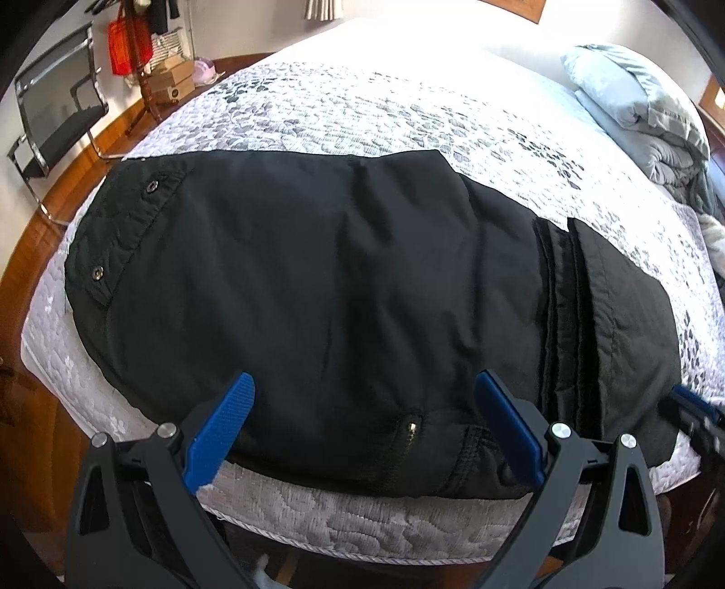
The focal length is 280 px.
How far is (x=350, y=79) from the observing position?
0.424 metres

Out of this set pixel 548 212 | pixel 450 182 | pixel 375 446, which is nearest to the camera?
pixel 375 446

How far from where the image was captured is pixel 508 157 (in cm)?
33.9

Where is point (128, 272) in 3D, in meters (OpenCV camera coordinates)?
(-0.163, -0.018, 0.141)

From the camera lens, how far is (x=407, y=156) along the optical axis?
0.205 meters

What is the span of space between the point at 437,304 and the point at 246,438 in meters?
0.127

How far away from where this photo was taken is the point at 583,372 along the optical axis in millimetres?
139

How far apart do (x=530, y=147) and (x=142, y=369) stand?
23.53 inches

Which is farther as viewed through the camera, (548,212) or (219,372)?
(548,212)

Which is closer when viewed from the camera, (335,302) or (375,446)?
(375,446)

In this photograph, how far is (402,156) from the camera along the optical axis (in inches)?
8.06

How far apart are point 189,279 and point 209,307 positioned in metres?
0.025

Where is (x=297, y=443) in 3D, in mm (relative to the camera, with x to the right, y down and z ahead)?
(-33, 72, 122)

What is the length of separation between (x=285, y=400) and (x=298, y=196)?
0.432 ft

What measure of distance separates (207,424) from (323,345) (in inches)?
3.15

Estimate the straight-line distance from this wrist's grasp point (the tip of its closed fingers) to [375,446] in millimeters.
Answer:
39

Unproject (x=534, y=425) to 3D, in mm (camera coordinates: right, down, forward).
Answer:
(53, 40, 69)

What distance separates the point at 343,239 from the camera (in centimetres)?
17.1

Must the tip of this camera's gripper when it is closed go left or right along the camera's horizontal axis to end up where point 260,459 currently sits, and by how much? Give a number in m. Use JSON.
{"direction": "left", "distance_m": 0.054}

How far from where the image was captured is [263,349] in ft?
0.451

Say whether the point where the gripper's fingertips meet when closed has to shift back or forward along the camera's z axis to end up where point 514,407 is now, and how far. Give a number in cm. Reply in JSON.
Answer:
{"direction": "back", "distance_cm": 5.1}

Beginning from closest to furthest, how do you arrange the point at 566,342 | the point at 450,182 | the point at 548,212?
the point at 566,342
the point at 450,182
the point at 548,212

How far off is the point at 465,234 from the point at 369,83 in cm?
44.5

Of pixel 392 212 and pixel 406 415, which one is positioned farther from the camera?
pixel 392 212

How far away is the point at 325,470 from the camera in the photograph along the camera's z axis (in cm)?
12.0

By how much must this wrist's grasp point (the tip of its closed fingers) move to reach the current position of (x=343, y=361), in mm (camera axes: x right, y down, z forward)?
(-10, -2, 10)

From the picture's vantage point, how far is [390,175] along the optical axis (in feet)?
0.651
